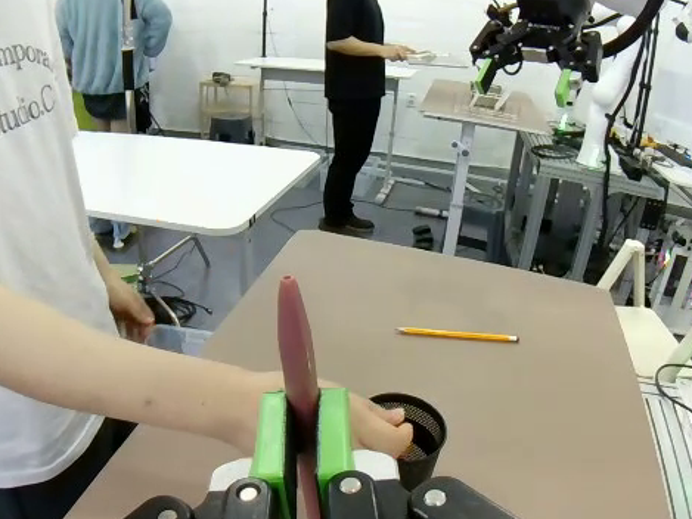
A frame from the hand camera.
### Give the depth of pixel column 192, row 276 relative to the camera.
2626 mm.

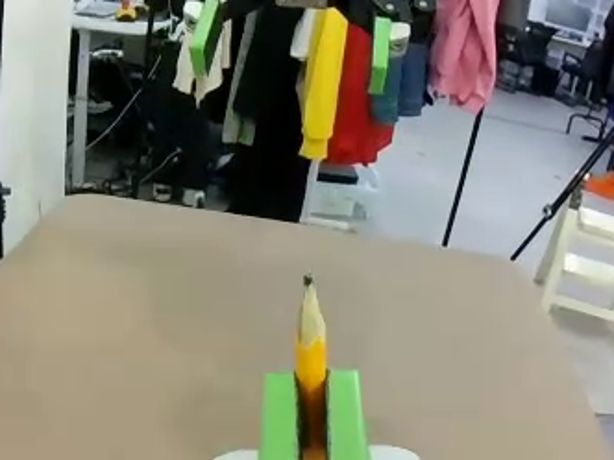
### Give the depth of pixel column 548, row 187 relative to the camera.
4194 mm.

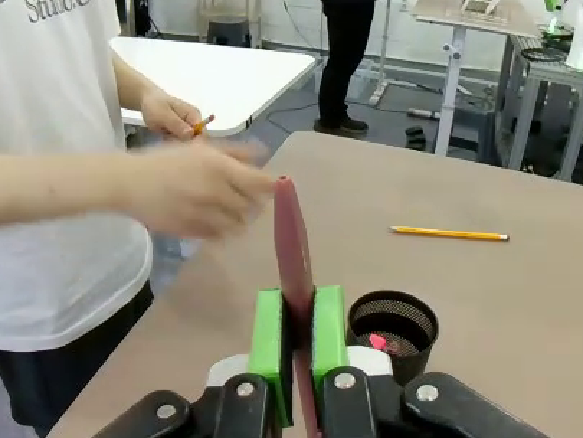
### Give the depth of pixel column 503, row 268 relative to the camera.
684 mm.

